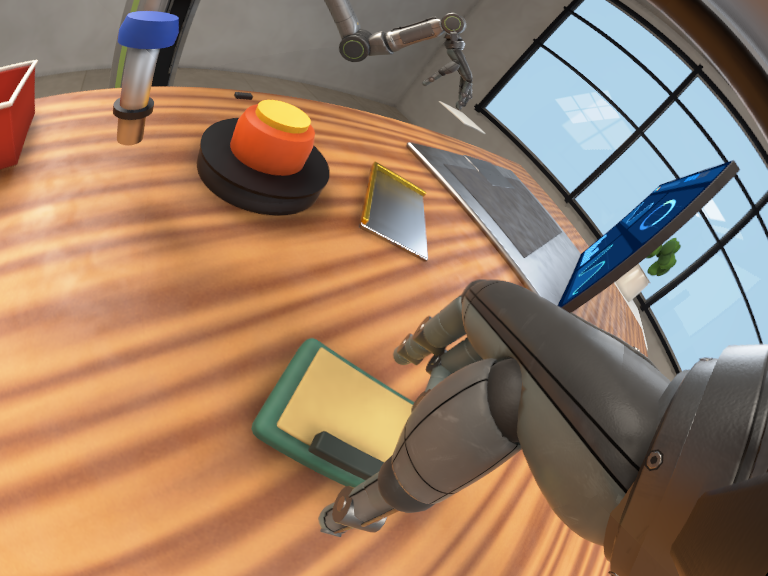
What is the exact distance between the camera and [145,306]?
0.19 m

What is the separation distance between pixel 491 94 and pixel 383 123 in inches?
118.92

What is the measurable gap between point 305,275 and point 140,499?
245mm

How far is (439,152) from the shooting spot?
760 mm

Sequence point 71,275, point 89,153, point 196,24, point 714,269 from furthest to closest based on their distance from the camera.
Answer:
point 714,269
point 196,24
point 89,153
point 71,275

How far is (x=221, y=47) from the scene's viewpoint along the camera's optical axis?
177.5 cm

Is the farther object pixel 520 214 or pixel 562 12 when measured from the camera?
pixel 562 12

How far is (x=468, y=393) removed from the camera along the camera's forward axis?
83 mm

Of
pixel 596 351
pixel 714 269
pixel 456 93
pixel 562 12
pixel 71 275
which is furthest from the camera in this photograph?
pixel 456 93

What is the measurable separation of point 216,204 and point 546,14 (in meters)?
4.06

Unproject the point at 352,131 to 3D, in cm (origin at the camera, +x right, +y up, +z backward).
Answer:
(-6.5, 32.3, -58.0)

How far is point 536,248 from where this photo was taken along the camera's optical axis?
746 mm

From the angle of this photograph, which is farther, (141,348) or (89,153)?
(89,153)

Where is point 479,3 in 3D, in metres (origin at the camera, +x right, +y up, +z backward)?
(1.190, 3.546, -2.558)

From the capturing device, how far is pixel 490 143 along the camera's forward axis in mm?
3152

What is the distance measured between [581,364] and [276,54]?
3201 millimetres

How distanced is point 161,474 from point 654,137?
370.0cm

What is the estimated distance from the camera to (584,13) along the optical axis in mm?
1875

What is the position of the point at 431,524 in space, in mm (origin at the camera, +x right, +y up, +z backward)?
(41, -206, -212)

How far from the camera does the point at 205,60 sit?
5.865 feet

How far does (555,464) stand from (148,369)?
0.771ft

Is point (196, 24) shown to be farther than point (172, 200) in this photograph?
Yes

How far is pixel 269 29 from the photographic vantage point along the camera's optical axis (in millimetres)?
1885
